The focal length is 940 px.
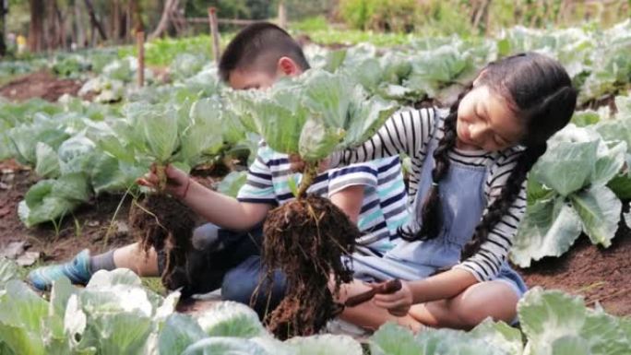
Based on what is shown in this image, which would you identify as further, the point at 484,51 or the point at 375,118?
the point at 484,51

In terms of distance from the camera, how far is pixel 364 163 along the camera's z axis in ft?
9.60

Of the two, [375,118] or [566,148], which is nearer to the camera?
[375,118]

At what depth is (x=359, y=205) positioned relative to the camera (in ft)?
9.53

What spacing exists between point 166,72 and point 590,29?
17.4ft

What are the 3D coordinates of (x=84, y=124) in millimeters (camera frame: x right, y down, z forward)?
(-1289, -293, 5219)

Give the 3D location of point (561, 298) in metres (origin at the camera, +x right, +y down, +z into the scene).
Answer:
(0.48, 0.24, 1.84)

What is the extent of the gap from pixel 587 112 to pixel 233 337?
11.6 ft

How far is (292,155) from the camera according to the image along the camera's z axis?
2.39 meters

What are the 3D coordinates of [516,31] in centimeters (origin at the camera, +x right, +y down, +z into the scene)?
(186, -135, 870)

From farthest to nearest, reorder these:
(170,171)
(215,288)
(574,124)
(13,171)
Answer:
1. (13,171)
2. (574,124)
3. (215,288)
4. (170,171)

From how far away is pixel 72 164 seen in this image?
452 centimetres

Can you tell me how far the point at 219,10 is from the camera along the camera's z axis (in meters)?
38.8

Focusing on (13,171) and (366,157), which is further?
(13,171)

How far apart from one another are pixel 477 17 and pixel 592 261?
52.0ft

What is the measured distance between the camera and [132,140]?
9.34ft

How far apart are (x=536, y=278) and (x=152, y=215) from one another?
5.50 ft

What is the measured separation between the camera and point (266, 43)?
3779 millimetres

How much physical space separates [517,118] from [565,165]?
1.26 m

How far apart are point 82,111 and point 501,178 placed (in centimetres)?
423

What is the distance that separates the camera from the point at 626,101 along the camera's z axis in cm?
454

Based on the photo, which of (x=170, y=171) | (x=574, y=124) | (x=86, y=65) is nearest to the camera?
(x=170, y=171)

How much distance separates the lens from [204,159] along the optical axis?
167 inches
